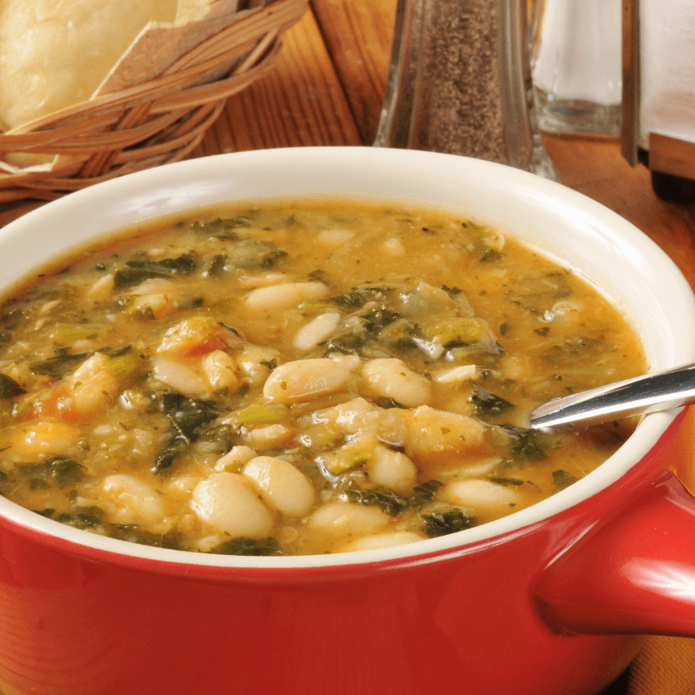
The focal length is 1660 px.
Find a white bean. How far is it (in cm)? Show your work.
Location: (305, 380)
Endpoints: (262, 389), (349, 372)
Apparent size = sqrt((349 - 262)**2 + (389 - 372)**2) = 89 px
True size ~ 1.5 cm
Depth = focal length * true size / apparent size = 1660 * 1.5 / 89 = 28.0 cm
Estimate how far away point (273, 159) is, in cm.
32.1
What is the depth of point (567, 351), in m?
0.292
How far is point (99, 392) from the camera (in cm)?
27.8
